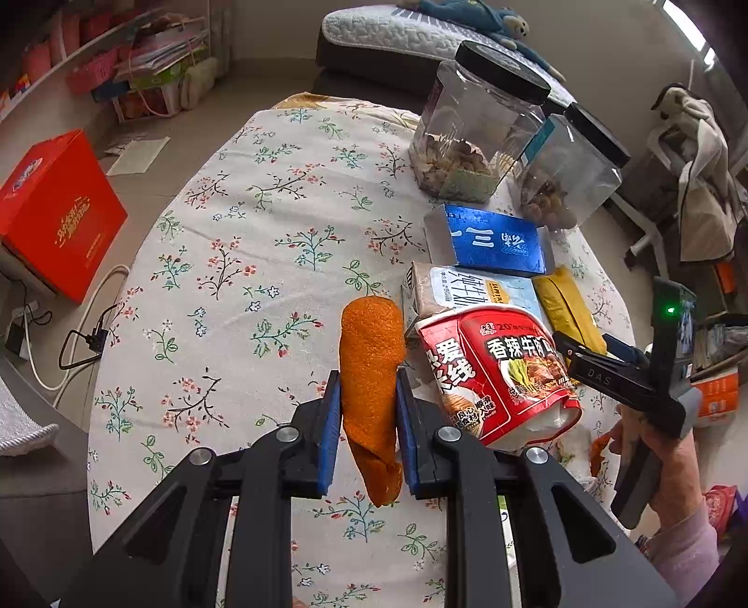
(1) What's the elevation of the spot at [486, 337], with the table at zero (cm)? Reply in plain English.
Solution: The spot at [486, 337] is 6.0 cm above the table.
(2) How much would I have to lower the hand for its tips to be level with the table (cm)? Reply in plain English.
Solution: To bring its tips level with the table, the hand must descend 7.3 cm.
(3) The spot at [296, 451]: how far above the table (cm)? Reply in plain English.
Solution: Relative to the table, the height of the spot at [296, 451] is 12.0 cm.
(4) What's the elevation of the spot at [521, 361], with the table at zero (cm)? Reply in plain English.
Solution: Relative to the table, the height of the spot at [521, 361] is 6.6 cm.
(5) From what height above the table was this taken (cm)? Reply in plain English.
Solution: The camera is 20.5 cm above the table.
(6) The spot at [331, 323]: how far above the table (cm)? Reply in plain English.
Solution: Relative to the table, the height of the spot at [331, 323] is 0.0 cm.
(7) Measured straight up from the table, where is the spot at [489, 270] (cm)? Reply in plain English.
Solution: Relative to the table, the height of the spot at [489, 270] is 3.1 cm.
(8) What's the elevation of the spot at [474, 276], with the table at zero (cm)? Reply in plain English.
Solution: Relative to the table, the height of the spot at [474, 276] is 3.0 cm.
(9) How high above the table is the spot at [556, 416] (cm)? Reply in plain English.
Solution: The spot at [556, 416] is 7.2 cm above the table.
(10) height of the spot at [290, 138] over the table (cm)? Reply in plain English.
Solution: The spot at [290, 138] is 0.0 cm above the table.
